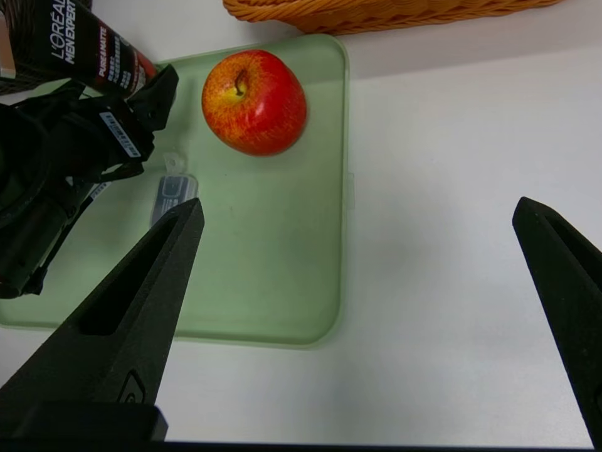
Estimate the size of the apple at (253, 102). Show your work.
Real size: about 8.3 cm
Opposite edges: (216, 65), (293, 142)
Apparent size = sqrt((293 - 216)^2 + (142 - 65)^2) = 109 px
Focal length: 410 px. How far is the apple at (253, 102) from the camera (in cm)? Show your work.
Distance = focal length * real size / apparent size = 410 * 8.3 / 109 = 31.2 cm
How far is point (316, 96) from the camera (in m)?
0.360
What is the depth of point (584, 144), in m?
0.289
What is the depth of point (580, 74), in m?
0.300
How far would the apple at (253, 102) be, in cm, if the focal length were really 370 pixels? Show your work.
Distance = focal length * real size / apparent size = 370 * 8.3 / 109 = 28.2 cm
